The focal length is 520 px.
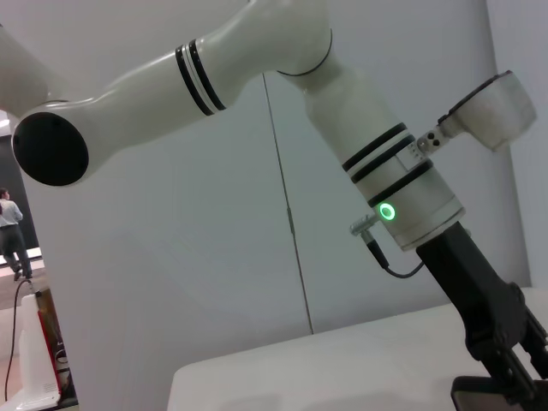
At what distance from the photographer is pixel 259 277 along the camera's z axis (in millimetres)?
824

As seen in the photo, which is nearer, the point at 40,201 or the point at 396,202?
the point at 396,202

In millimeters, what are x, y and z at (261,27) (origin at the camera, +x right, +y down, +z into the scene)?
(-13, -130, 376)

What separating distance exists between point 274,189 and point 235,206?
0.066m

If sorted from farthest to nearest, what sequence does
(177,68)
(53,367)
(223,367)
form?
(53,367) → (223,367) → (177,68)

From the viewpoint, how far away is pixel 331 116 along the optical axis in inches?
16.33

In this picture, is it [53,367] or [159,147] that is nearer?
[159,147]

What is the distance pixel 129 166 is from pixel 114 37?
18.6 cm

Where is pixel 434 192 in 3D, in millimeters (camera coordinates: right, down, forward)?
(121, -12, 405)

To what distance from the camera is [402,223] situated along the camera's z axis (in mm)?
410

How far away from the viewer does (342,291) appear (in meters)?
0.838

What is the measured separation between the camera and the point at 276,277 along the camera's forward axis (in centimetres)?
82.6

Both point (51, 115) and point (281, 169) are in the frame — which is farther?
point (281, 169)

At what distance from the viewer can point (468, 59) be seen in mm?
803

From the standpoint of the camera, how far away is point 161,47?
2.488ft

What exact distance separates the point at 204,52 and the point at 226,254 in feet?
1.533

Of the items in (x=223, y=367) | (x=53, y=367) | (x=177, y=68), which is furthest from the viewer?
(x=53, y=367)

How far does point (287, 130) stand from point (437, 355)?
0.385 meters

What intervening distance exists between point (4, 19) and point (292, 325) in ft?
2.029

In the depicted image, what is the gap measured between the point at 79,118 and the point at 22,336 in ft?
6.547

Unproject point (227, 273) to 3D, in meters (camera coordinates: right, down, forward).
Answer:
(-0.083, 0.105, 0.820)

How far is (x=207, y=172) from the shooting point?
0.798 meters

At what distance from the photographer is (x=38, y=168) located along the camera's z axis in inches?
15.92
